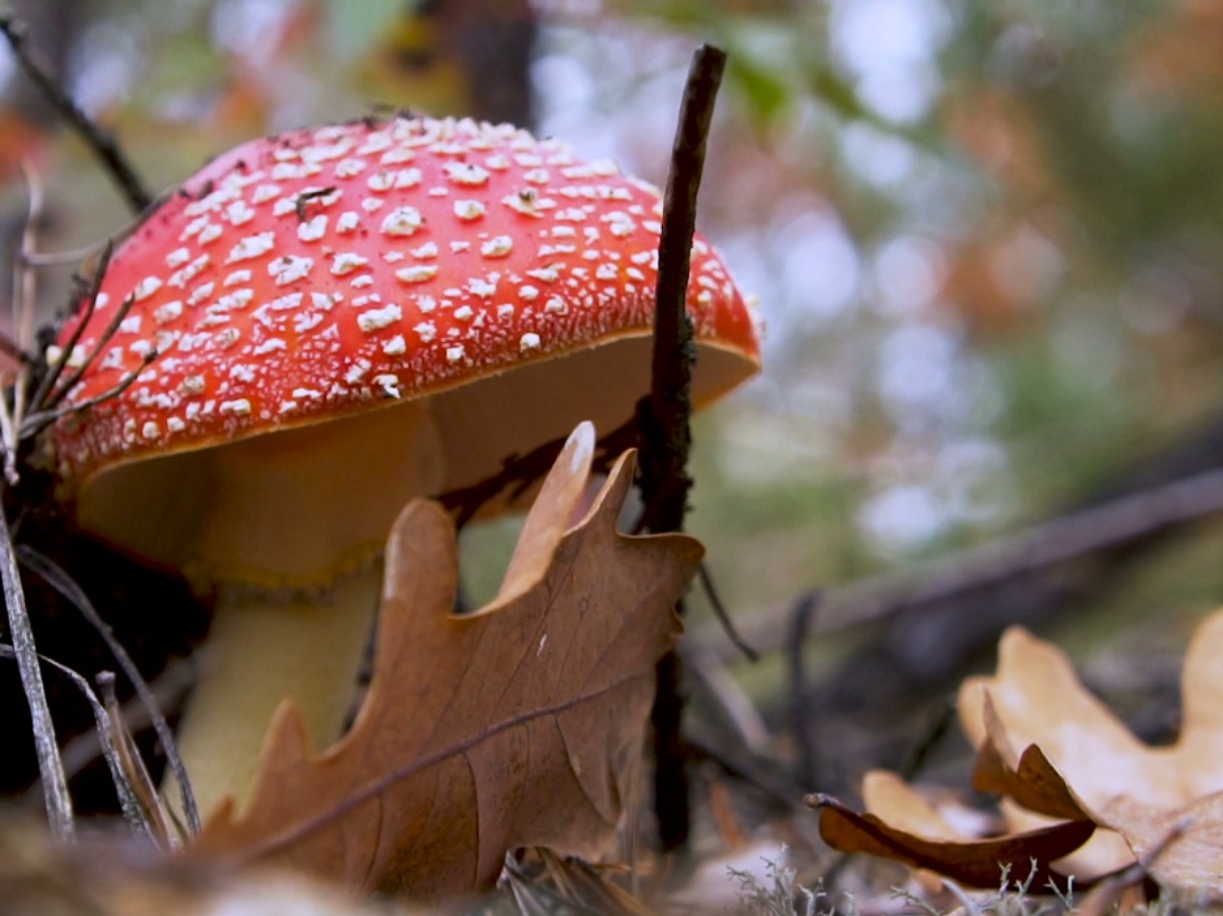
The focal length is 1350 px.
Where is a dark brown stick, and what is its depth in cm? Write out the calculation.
Location: (671, 414)
Opposite edges: (665, 848), (704, 46)
Size in pixels = sqrt((704 - 665)**2 + (848 - 46)**2) = 803 px
Real size ~ 12.1 cm
Depth = focal length * real size / size in pixels = 1350 * 12.1 / 803 = 20.3 cm
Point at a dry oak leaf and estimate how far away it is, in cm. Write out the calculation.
Location: (480, 705)
Opposite edges: (300, 869), (691, 539)
Size in pixels = sqrt((691 - 300)**2 + (869 - 539)**2) = 512 px
Real size ~ 6.7 cm
Depth = focal length * real size / size in pixels = 1350 * 6.7 / 512 = 17.7 cm
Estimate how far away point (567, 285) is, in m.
0.20
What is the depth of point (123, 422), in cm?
20.5
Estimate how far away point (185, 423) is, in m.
0.20
